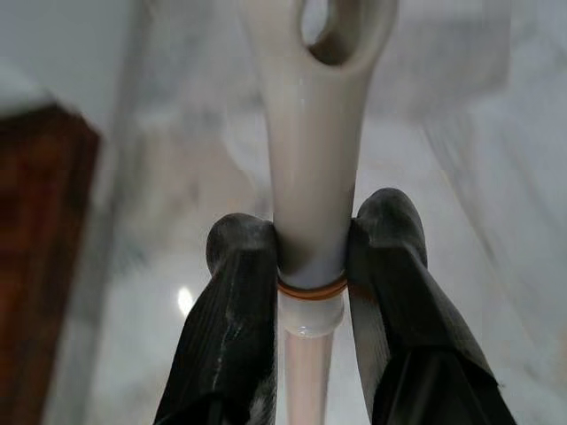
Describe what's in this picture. Two dark gripper fingers are on either side of a pale rod-like object with a hole near its top and an orange-brown ring lower down, over a blurry pale, shiny surface with something dark reddish-brown at the left.
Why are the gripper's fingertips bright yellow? They aren't yellow, the fingertips are black.
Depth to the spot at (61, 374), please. about 78.0cm
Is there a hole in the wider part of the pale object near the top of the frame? Yes, there's an opening through it near the top.
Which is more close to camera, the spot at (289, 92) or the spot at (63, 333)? the spot at (289, 92)
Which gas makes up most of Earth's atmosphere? Nitrogen
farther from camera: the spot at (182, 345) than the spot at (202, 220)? no
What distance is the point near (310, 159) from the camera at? about 7.6cm
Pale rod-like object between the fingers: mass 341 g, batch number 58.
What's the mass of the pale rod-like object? 341 g
